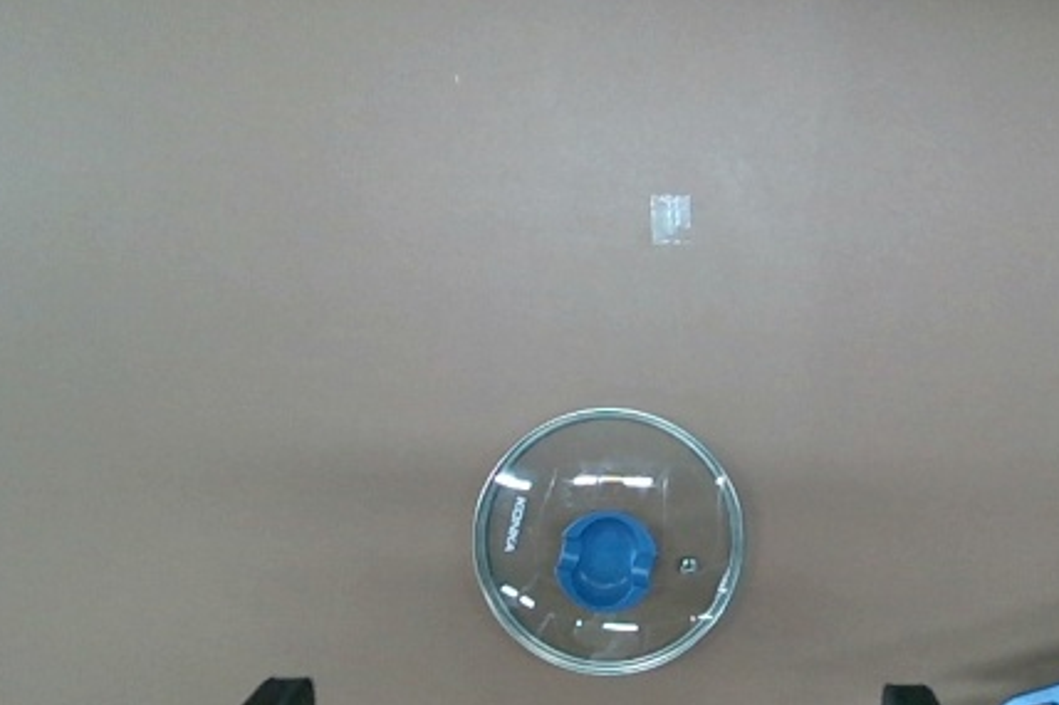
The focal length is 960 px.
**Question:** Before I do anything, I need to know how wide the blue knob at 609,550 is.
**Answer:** 5.3 centimetres

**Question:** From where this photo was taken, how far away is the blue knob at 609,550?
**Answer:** 56.9 centimetres

